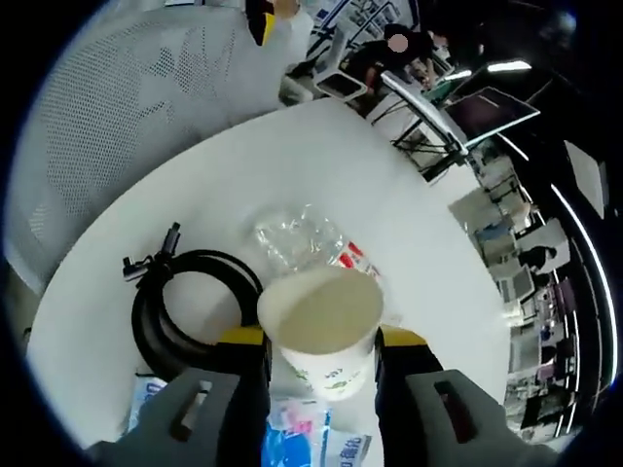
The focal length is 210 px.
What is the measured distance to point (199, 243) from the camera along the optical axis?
15.4 cm

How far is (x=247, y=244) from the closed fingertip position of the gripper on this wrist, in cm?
10.5

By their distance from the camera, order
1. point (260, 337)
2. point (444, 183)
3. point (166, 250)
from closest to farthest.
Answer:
point (260, 337)
point (166, 250)
point (444, 183)

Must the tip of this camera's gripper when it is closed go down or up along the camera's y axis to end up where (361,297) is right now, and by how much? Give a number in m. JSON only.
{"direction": "up", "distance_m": 0.024}

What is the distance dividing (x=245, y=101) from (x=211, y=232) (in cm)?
21.9

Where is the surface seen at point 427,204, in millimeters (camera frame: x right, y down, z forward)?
(252, -78, 438)

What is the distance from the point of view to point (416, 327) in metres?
0.248

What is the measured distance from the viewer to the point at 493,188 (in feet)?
12.196

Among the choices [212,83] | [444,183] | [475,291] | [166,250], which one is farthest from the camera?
[444,183]

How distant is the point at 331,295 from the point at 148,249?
151 millimetres

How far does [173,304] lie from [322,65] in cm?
176.1

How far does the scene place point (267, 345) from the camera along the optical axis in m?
0.085

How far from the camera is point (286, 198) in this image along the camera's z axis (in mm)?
224

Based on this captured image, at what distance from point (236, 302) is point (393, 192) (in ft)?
1.069

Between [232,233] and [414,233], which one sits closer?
[232,233]

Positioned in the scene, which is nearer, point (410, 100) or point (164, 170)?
point (164, 170)

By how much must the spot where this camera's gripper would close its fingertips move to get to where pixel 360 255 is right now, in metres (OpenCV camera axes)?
(0.021, -0.040, 0.041)

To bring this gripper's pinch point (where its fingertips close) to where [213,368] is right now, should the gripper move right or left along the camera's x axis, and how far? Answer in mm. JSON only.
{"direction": "left", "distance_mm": 52}

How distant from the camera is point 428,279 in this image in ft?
1.014

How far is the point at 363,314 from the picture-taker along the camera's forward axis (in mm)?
93

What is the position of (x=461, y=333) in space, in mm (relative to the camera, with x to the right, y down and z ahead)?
(285, 194, 312)

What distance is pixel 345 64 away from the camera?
3.765ft

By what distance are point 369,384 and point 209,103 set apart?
392 mm

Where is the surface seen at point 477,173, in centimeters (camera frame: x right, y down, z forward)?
(392.2, -160.7, 389.8)

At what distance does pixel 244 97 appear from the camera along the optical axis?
241 millimetres

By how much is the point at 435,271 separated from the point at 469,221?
12.854 feet

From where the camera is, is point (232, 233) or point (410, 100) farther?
point (410, 100)
